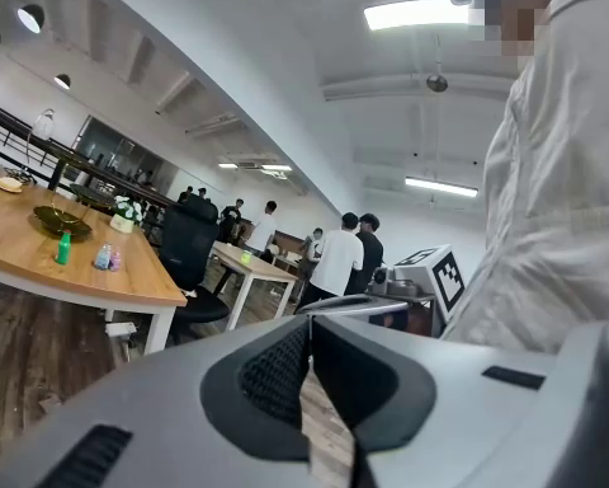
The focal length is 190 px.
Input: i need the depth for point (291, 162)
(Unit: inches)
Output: 97.3 in
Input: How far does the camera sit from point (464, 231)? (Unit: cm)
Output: 330.5 cm
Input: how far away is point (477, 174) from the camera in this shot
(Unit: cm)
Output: 261.2 cm
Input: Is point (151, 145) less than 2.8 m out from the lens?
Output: No
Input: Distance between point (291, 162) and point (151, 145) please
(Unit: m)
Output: 4.921 m
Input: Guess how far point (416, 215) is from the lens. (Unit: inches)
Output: 152.4 in
